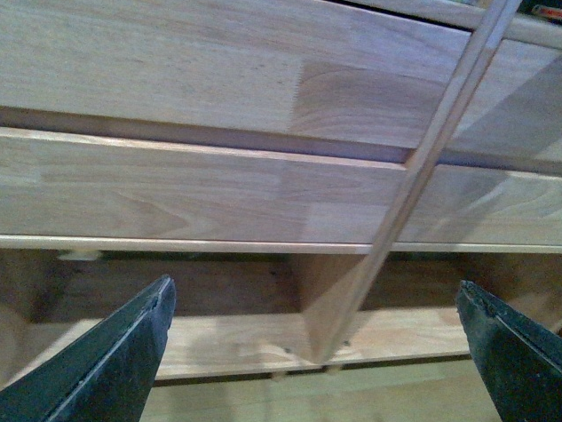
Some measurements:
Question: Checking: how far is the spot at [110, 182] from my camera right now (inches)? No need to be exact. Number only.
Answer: 15

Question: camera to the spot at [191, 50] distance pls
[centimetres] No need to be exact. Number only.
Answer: 31

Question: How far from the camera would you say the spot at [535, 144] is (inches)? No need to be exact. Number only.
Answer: 18

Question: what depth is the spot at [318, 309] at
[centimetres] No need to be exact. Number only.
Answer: 73

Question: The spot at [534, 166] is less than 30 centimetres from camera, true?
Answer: no

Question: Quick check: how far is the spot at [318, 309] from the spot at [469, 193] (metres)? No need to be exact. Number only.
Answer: 0.38

